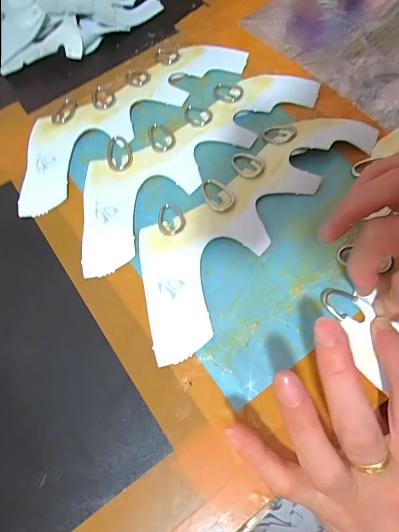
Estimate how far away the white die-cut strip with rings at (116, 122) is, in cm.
30.7
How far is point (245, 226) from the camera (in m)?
0.248
